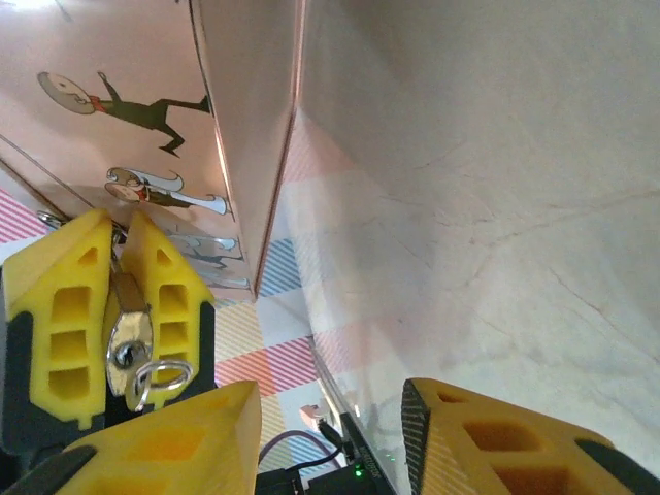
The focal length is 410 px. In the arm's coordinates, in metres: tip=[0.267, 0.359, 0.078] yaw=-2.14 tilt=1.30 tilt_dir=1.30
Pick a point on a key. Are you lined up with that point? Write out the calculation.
Key: pixel (129, 354)
Going straight down, the gripper lands at: (569, 332)
Gap right in the image ≈ -0.039 m
Gap up in the image ≈ -0.015 m
Image right, in the arm's axes = (cos(yaw), sin(yaw)) = (cos(-2.14), sin(-2.14)) = (-0.539, -0.842)
Image up, in the arm's axes = (-sin(yaw), cos(yaw)) = (0.842, -0.539)
Move = gap right × image right + gap up × image up = -0.039 × (-0.539, -0.842) + (-0.015) × (0.842, -0.539) = (0.008, 0.041) m
Goal = tip + move = (0.267, 0.359) + (0.008, 0.041) = (0.275, 0.400) m
Length of the move = √(0.008² + 0.041²) = 0.042 m
Lined up (within 0.02 m)? 0.042 ≥ 0.02, so no
